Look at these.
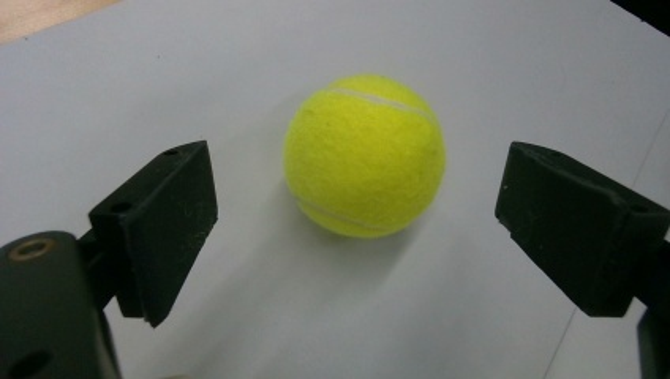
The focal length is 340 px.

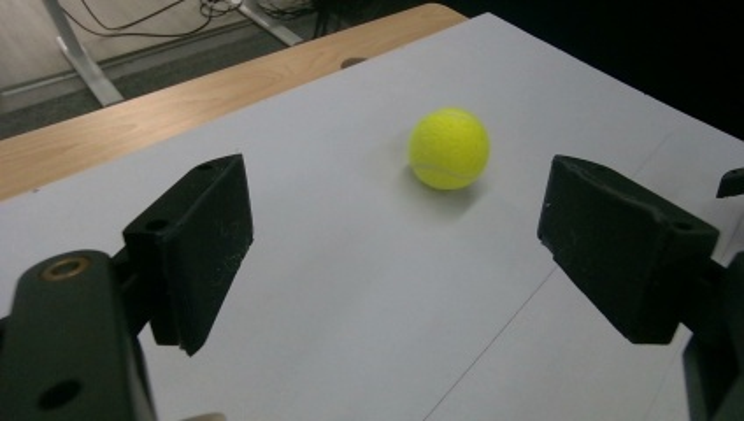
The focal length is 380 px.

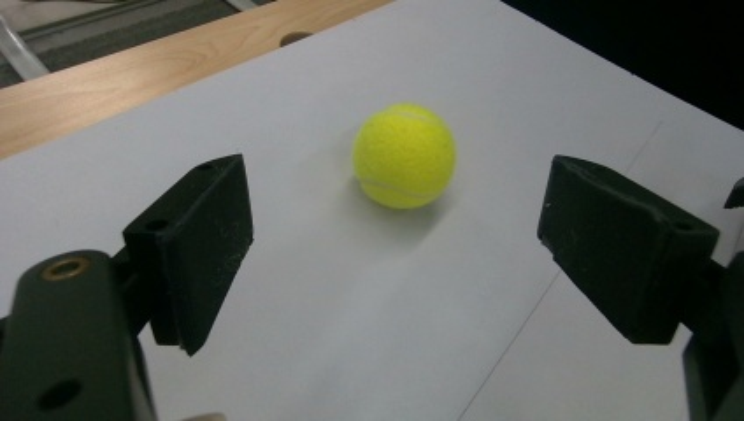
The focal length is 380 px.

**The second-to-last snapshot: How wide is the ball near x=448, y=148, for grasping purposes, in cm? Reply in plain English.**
The breadth of the ball near x=448, y=148 is about 6.1 cm.

